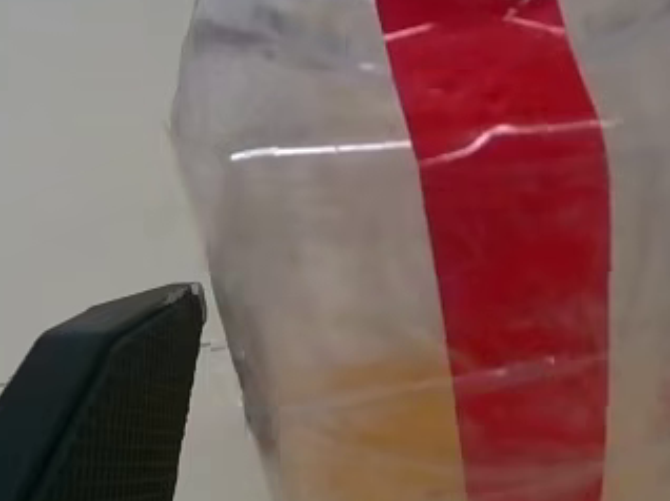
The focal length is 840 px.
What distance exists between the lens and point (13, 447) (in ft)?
0.217

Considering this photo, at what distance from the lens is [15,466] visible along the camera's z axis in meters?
0.064

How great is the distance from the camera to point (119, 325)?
0.081 m

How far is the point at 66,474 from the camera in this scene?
0.066 metres

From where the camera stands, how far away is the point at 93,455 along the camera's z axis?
0.070 m
